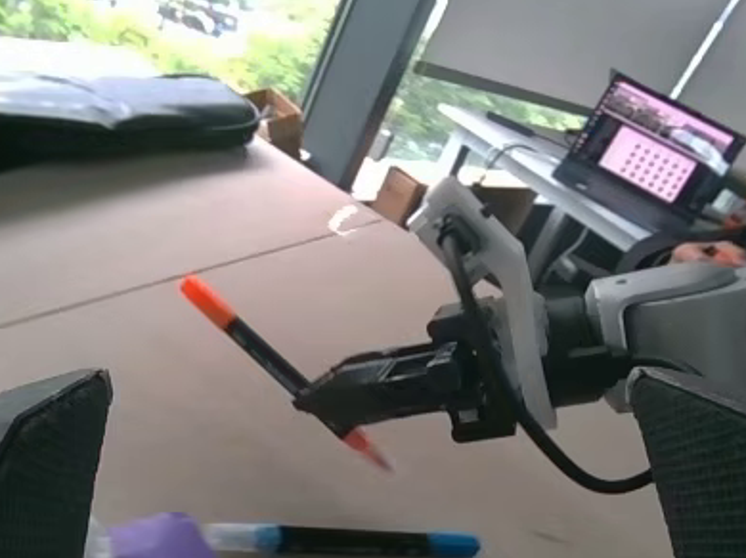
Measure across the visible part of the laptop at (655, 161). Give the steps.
Physical size ≈ 30.6 cm
Edges: (585, 125), (716, 193)
Size in the image = √((716 − 585)² + (193 − 125)²) = 148 px
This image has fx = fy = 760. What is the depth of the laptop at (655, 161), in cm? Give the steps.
Depth = focal length × physical size / size in the image = 760 × 30.6 / 148 = 157.1 cm
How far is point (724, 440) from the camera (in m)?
0.08
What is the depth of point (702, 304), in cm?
26.8
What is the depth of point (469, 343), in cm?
30.5
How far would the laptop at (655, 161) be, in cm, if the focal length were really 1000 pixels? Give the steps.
Depth = focal length × physical size / size in the image = 1000 × 30.6 / 148 = 206.8 cm
